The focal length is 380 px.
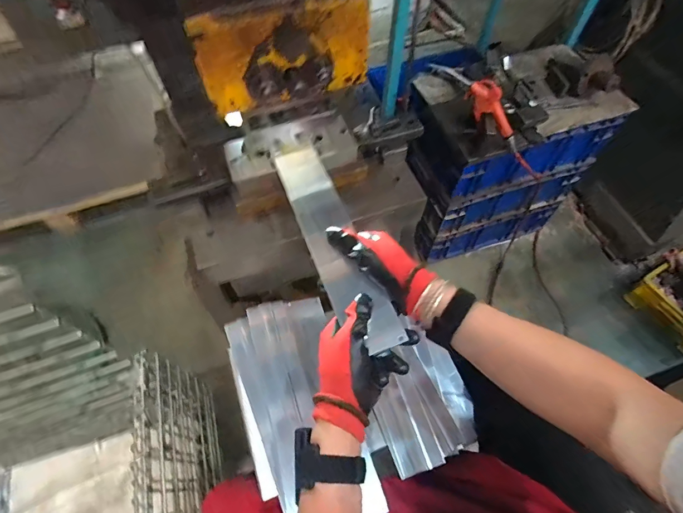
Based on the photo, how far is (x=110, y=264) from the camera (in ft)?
4.244

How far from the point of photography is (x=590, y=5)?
3.303 ft

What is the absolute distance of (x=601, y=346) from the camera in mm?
1176

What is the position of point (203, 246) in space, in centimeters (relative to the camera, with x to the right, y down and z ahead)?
(-20.5, -1.4, 56.0)

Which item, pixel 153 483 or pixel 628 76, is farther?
pixel 628 76

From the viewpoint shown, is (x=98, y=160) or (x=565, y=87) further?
(x=98, y=160)

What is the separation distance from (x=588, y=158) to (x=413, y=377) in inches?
35.57

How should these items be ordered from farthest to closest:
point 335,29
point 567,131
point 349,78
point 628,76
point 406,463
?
point 628,76 > point 567,131 > point 406,463 > point 349,78 > point 335,29

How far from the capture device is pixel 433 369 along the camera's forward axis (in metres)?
0.582

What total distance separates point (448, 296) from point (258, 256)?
29.7cm

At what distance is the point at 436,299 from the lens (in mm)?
397

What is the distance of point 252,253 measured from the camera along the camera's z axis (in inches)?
22.24

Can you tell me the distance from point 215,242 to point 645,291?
1224 millimetres

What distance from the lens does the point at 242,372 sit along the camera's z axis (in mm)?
586

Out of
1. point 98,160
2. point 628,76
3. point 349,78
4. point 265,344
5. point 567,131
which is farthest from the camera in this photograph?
point 98,160

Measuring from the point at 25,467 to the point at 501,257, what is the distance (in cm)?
144.6

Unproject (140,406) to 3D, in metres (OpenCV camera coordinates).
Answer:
(-0.338, 0.252, 0.637)

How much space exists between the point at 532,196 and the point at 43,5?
3.886 ft

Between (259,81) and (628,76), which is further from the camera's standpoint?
(628,76)

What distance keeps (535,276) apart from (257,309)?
1020 mm

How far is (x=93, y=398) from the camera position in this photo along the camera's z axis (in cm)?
74.7

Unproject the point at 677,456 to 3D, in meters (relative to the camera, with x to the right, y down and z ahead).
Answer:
(0.224, 0.133, 0.252)

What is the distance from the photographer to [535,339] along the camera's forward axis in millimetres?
361
